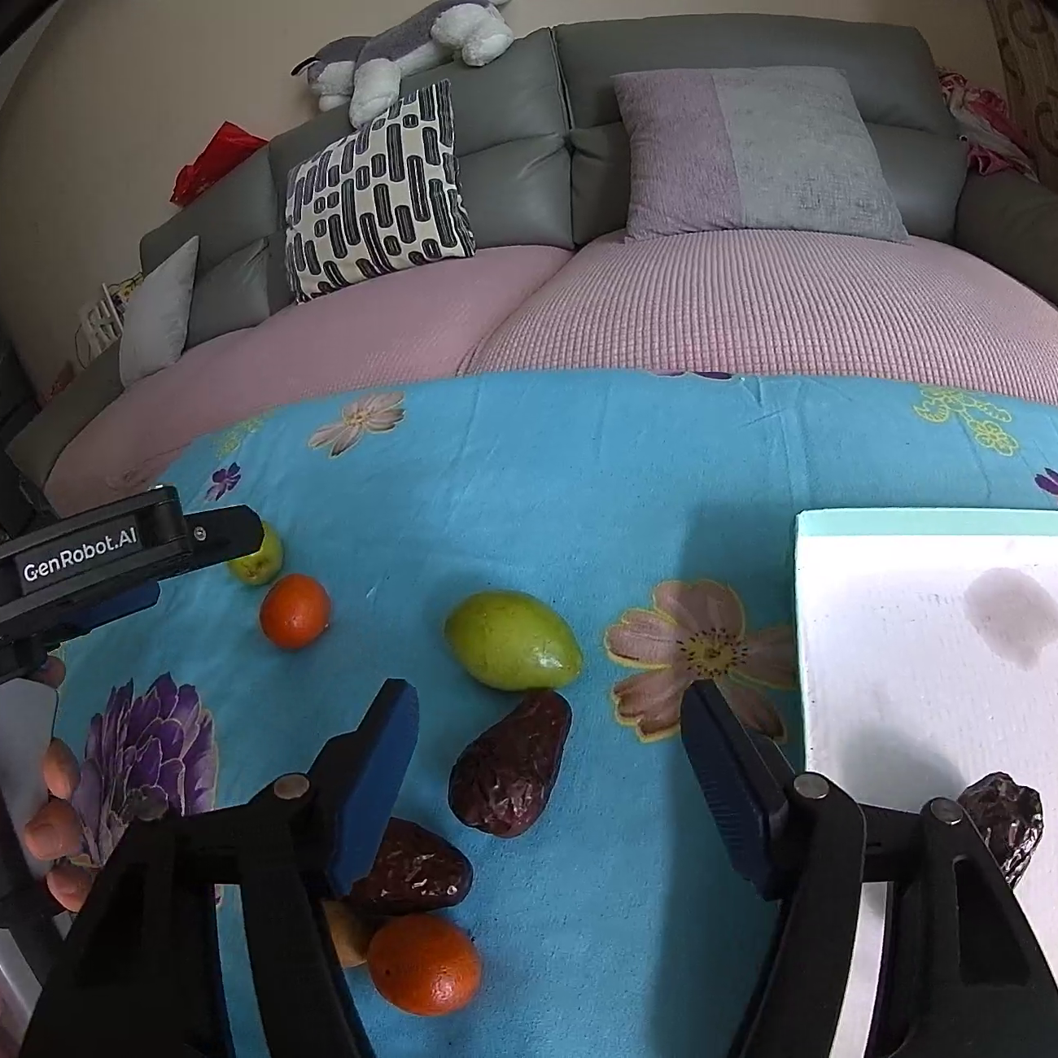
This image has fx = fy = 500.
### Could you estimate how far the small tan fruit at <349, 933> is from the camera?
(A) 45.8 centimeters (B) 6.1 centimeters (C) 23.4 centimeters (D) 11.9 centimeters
(D) 11.9 centimeters

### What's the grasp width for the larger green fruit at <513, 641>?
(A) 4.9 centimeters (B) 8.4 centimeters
(A) 4.9 centimeters

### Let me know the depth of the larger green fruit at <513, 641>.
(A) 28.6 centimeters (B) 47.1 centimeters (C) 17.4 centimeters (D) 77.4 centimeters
(C) 17.4 centimeters

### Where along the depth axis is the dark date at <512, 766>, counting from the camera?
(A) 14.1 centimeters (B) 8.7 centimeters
(A) 14.1 centimeters

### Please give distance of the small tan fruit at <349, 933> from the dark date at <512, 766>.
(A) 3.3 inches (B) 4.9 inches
(A) 3.3 inches

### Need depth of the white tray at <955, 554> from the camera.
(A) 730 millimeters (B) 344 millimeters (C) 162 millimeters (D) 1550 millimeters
(C) 162 millimeters

